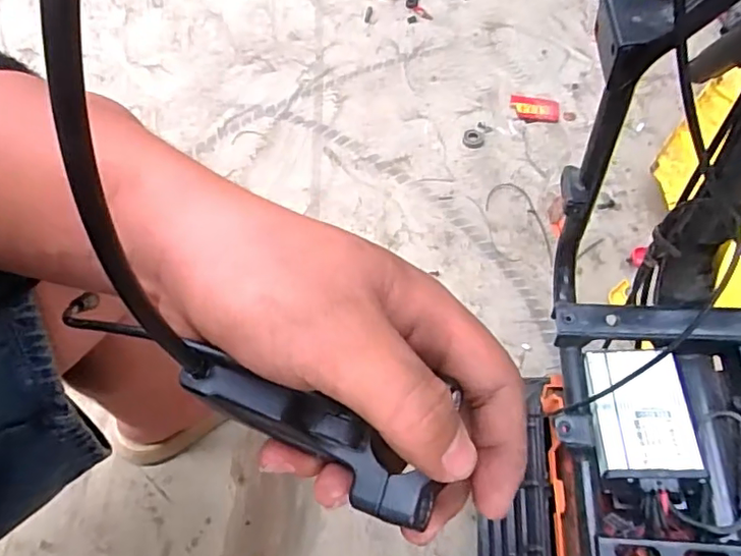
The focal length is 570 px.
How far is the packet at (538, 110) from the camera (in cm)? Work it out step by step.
Opposite edges: (510, 106), (560, 113)
Real span ≈ 8.7 cm
Span in the image = √((560 - 510)² + (113 - 106)²) = 50 px
Distance from the camera = focal length · real span / span in the image = 570 · 8.7 / 50 = 99.2 cm
